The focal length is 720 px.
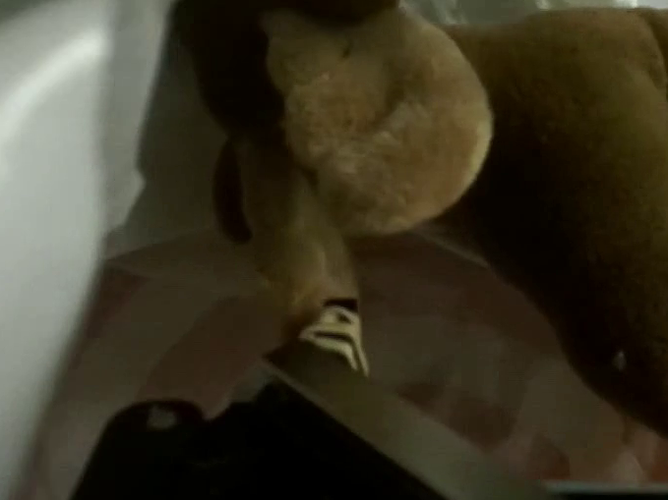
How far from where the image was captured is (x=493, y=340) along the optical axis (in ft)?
0.696

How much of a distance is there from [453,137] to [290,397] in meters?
0.057

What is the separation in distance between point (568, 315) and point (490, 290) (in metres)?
0.058

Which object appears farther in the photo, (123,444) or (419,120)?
(419,120)

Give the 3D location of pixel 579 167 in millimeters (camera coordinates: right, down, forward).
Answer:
(52, -17, 147)

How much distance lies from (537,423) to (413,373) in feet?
0.129

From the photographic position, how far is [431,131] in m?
0.133

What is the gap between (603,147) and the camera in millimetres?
145

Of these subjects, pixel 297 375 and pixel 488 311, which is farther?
pixel 488 311

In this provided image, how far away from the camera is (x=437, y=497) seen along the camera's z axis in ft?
0.272

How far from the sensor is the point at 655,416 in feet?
0.482

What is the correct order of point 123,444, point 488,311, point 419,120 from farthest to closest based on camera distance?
point 488,311
point 419,120
point 123,444

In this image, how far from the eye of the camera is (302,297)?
0.469 feet

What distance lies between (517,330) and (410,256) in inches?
1.52

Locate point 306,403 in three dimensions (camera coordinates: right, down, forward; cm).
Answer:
(-0.4, 2.3, 11.0)

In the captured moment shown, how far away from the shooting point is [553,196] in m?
0.149

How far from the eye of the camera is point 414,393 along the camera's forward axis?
0.218 meters

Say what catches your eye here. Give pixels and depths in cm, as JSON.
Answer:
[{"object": "paler muzzle", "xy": [389, 129], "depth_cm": 13.4}]
